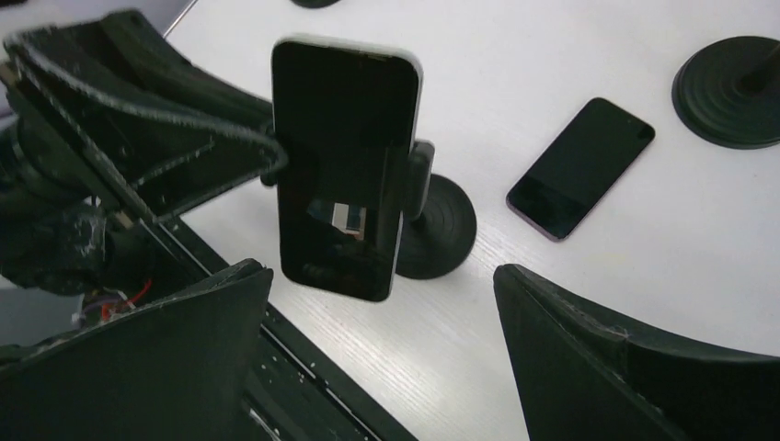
distance gripper fingertips→the phone stand at pixel 727,80? Roughly is fine.

42 centimeters

